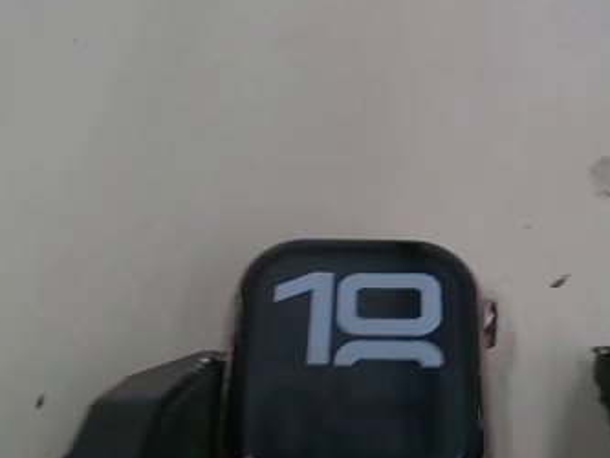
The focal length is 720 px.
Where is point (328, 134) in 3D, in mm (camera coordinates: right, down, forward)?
(4, -17, 133)

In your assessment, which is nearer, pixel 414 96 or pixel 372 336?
pixel 372 336

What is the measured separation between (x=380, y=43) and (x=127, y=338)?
0.08 metres

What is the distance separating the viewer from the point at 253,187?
127 millimetres

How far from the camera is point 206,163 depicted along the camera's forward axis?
5.16 inches

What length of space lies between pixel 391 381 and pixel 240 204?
0.05 m

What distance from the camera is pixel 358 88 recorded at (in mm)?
139

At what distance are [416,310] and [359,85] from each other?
5.7 centimetres

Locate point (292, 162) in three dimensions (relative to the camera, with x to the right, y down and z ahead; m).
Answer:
(-0.002, -0.011, 0.130)

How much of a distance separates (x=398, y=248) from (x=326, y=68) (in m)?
0.05

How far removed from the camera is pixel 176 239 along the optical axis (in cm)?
12.1

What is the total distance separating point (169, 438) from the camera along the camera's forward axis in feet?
0.25

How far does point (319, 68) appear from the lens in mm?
142

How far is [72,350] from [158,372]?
2.3cm

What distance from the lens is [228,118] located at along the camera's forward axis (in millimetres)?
137

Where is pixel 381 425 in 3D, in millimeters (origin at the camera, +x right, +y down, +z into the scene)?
(10, 25, 89)

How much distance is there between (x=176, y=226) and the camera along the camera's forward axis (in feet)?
0.40

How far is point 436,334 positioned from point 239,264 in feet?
0.12

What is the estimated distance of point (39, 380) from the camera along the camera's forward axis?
109mm
